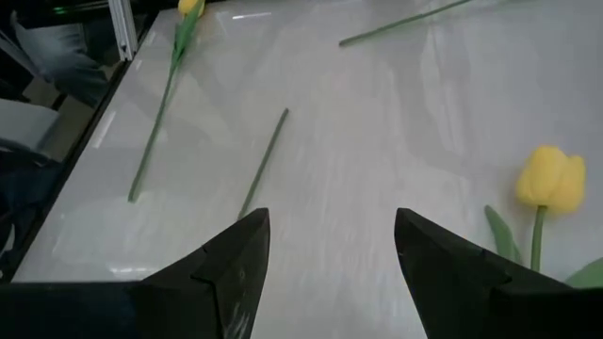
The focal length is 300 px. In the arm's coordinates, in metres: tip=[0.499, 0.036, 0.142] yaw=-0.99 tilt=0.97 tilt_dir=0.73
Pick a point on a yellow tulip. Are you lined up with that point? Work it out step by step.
Yellow tulip: at (549, 187)
Spot straight below the gripper: (359, 297)
Offset right in the image ~ 0.129 m
Offset up in the image ~ 0.055 m
Image right, in the arm's axes = (cos(yaw), sin(yaw)) = (cos(-0.99), sin(-0.99)) = (0.549, -0.836)
Image up, in the arm's axes = (-sin(yaw), cos(yaw)) = (0.836, 0.549)
Move = offset right * image right + offset up * image up = 0.129 * (0.549, -0.836) + 0.055 * (0.836, 0.549) = (0.117, -0.078) m
Goal = tip + move = (0.499, 0.036) + (0.117, -0.078) = (0.616, -0.042) m
Distance to move = sqrt(0.117**2 + (-0.078)**2) = 0.141 m
Lined up (within 0.02 m)? 0.141 >= 0.02, so no
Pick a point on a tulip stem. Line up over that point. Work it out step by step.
Tulip stem: at (537, 238)
Spot straight below the gripper: (359, 297)
Offset right in the image ~ 0.122 m
Offset up in the image ~ 0.030 m
Image right, in the arm's axes = (cos(yaw), sin(yaw)) = (cos(-0.99), sin(-0.99)) = (0.549, -0.836)
Image up, in the arm's axes = (-sin(yaw), cos(yaw)) = (0.836, 0.549)
Move = offset right * image right + offset up * image up = 0.122 * (0.549, -0.836) + 0.030 * (0.836, 0.549) = (0.092, -0.086) m
Goal = tip + move = (0.499, 0.036) + (0.092, -0.086) = (0.591, -0.050) m
Distance to move = sqrt(0.092**2 + (-0.086)**2) = 0.126 m
Lined up already (within 0.02 m)? 0.126 >= 0.02, so no
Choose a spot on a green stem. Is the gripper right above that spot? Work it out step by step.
Green stem: at (361, 37)
Spot straight below the gripper: (359, 297)
Offset right in the image ~ 0.029 m
Offset up in the image ~ 0.279 m
Image right, in the arm's axes = (cos(yaw), sin(yaw)) = (cos(-0.99), sin(-0.99)) = (0.549, -0.836)
Image up, in the arm's axes = (-sin(yaw), cos(yaw)) = (0.836, 0.549)
Move = offset right * image right + offset up * image up = 0.029 * (0.549, -0.836) + 0.279 * (0.836, 0.549) = (0.249, 0.129) m
Goal = tip + move = (0.499, 0.036) + (0.249, 0.129) = (0.748, 0.165) m
Distance to move = sqrt(0.249**2 + 0.129**2) = 0.280 m
Lined up (within 0.02 m)? 0.280 >= 0.02, so no
